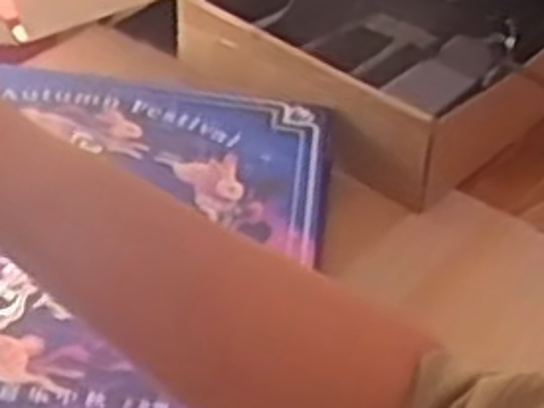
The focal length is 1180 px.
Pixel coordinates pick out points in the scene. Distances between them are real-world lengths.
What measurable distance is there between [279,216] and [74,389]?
0.171 metres

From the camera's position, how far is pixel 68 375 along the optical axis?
2.092 feet

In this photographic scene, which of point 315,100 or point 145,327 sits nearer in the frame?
point 145,327

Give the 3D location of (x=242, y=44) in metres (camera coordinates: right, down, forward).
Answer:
(-0.021, -0.115, 0.852)

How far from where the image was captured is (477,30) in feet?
2.932

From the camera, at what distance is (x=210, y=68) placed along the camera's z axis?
903mm

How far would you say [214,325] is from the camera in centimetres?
46.4

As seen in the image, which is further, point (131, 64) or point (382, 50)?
point (131, 64)

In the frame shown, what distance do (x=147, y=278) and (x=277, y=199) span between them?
30.6 centimetres

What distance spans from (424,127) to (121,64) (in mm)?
340

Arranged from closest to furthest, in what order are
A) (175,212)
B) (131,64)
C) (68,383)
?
(175,212) < (68,383) < (131,64)

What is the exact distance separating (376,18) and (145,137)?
19.6 centimetres

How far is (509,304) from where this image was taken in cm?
76.6

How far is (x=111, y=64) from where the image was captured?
100.6 cm

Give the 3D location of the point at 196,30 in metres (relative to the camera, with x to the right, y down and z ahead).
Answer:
(-0.057, -0.131, 0.897)

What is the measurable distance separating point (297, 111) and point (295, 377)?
1.163 feet

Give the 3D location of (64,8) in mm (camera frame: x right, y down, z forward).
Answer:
(-177, -166, 1014)

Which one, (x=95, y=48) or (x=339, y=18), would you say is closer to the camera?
(x=339, y=18)

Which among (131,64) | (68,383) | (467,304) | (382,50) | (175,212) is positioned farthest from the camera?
(131,64)

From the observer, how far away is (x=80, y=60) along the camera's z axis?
40.38 inches

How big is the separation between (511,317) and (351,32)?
0.245 meters

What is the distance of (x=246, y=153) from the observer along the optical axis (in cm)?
77.5

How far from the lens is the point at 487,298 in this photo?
0.768 metres
